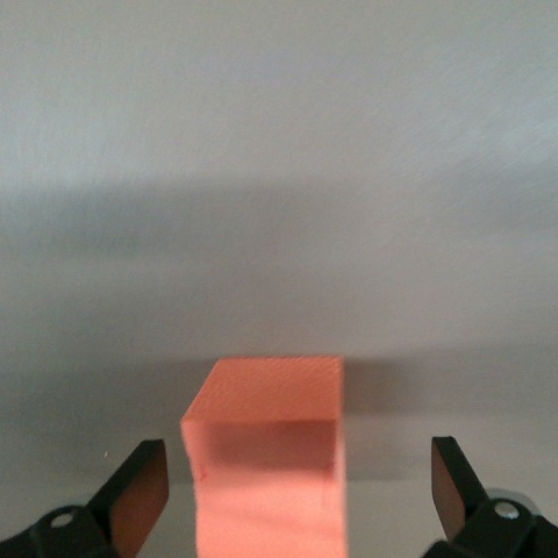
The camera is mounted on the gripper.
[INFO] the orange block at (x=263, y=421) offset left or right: 13 mm left
